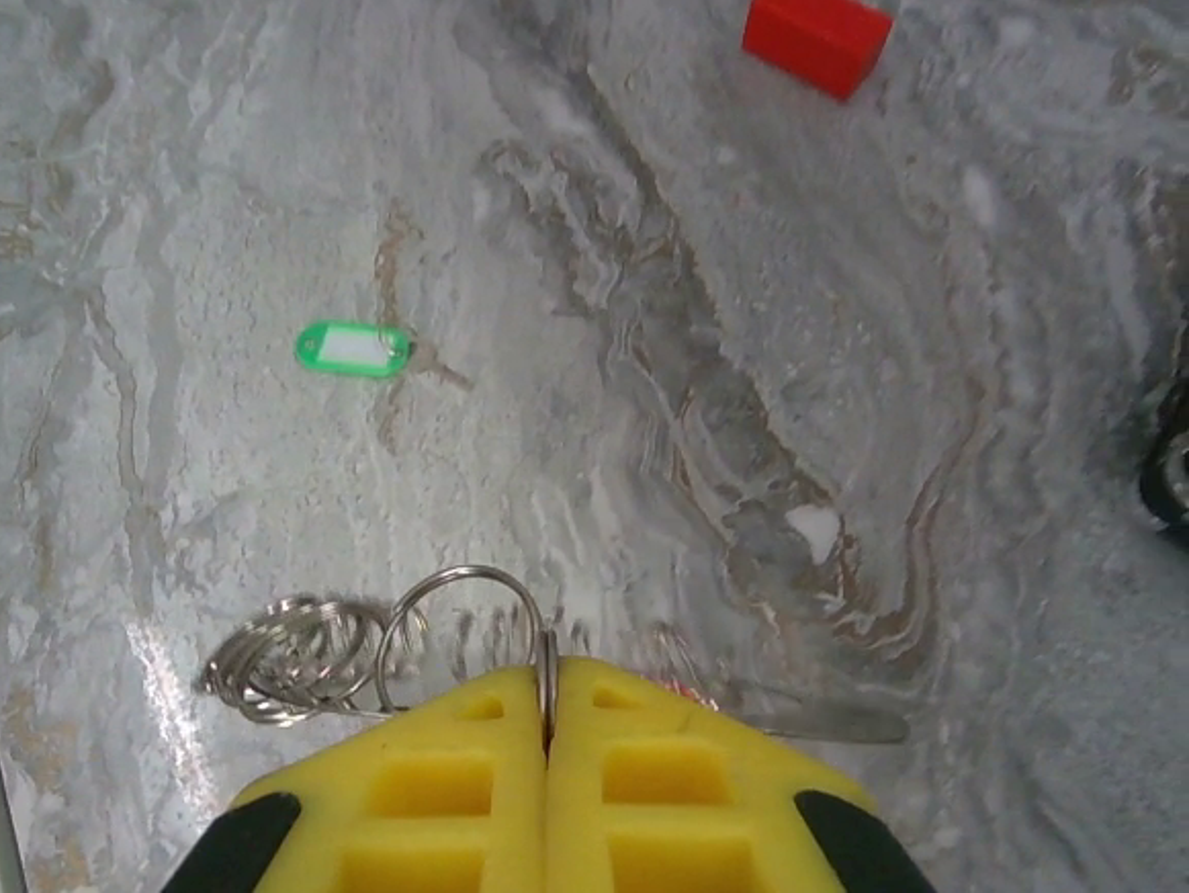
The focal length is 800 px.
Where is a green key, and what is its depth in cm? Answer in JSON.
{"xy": [355, 349], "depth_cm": 33.2}
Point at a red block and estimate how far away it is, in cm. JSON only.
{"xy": [817, 29], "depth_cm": 36.3}
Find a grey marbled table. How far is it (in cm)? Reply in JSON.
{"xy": [862, 422], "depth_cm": 31.3}
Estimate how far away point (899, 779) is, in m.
0.259
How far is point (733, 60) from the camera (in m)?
0.397
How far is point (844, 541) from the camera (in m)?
0.293
